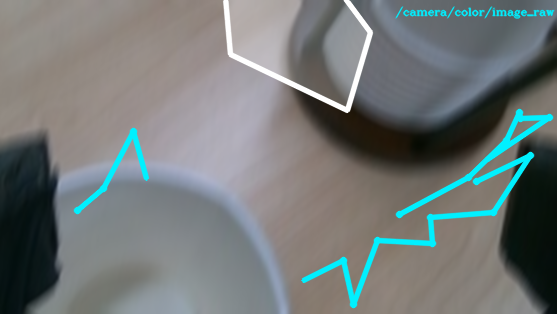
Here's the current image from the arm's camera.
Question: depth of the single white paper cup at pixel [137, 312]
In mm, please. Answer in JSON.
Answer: {"estimate_mm": 196}

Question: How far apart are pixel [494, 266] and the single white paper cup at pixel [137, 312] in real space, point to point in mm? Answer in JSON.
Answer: {"estimate_mm": 153}

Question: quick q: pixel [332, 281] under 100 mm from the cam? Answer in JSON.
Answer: {"estimate": false}

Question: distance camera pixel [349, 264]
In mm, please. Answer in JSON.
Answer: {"estimate_mm": 223}

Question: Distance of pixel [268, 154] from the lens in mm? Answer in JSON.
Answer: {"estimate_mm": 232}

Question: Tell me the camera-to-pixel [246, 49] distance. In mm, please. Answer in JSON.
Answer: {"estimate_mm": 249}

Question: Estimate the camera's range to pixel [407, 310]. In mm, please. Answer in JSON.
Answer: {"estimate_mm": 222}

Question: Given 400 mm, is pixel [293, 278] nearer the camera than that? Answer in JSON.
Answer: {"estimate": true}

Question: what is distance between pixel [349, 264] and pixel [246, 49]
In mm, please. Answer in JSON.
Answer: {"estimate_mm": 108}

